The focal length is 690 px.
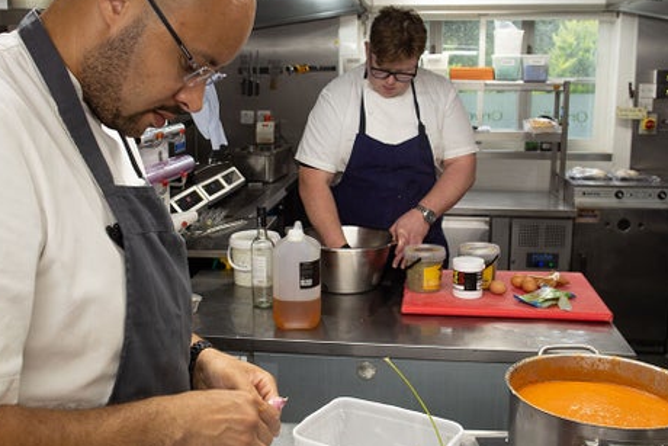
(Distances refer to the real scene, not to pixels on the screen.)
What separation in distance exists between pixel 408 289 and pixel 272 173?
8.49 ft

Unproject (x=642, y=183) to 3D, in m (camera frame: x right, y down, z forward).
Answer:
(2.08, -0.27, 4.70)

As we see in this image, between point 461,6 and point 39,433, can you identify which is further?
point 461,6

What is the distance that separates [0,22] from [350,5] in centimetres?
362

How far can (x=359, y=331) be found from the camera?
2097mm

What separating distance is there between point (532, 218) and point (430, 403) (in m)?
2.76

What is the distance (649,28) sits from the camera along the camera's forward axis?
5.24m

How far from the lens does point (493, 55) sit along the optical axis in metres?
5.37

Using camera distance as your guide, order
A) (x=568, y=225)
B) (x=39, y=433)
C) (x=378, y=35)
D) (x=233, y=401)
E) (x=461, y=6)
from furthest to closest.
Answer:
(x=461, y=6), (x=568, y=225), (x=378, y=35), (x=233, y=401), (x=39, y=433)

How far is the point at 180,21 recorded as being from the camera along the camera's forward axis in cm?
92

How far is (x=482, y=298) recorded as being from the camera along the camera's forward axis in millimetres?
2279

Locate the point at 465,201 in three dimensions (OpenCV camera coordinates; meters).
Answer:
(0.91, -0.15, 4.78)

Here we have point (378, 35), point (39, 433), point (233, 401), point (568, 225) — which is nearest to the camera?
point (39, 433)

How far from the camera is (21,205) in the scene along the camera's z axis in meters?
0.78

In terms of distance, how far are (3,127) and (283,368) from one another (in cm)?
140

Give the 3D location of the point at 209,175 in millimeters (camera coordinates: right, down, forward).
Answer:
(-747, -289, 4111)

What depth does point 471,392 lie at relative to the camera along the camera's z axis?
80.0 inches

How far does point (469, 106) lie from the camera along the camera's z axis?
569 centimetres

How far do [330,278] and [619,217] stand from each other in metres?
2.94

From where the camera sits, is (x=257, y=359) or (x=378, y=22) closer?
(x=257, y=359)

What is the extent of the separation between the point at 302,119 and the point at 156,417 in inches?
196

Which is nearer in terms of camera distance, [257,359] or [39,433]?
[39,433]

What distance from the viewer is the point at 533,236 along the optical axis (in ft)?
15.1
